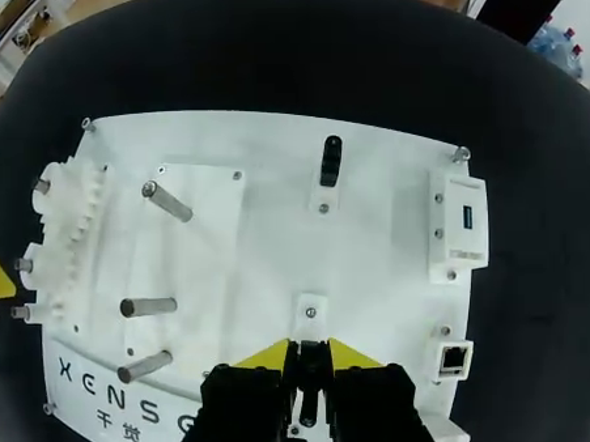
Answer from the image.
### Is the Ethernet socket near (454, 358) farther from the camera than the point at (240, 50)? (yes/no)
No.

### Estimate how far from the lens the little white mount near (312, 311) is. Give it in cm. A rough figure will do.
Around 13 cm.

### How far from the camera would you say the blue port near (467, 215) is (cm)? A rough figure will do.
Around 12 cm.

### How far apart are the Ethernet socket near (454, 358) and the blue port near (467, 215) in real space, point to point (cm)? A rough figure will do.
Around 7 cm.

